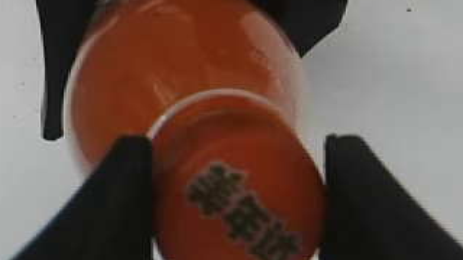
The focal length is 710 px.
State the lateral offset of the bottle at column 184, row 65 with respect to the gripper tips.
1.1 centimetres left
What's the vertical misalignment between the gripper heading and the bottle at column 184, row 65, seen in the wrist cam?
1.0 centimetres up
